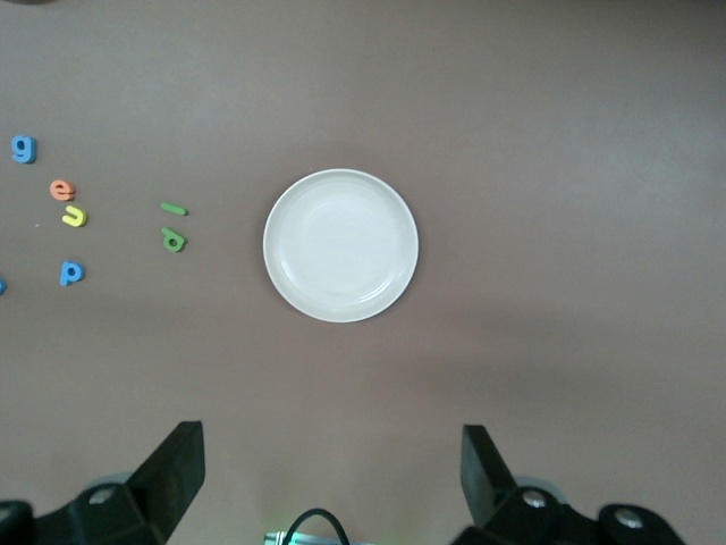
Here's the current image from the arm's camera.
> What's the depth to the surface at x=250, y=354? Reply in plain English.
Close to 24.3 in.
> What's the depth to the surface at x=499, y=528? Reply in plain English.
Close to 3.7 in.
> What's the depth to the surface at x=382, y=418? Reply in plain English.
Close to 25.2 in.
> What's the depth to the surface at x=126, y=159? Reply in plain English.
Close to 22.1 in.
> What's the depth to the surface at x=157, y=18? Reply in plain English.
Close to 20.8 in.
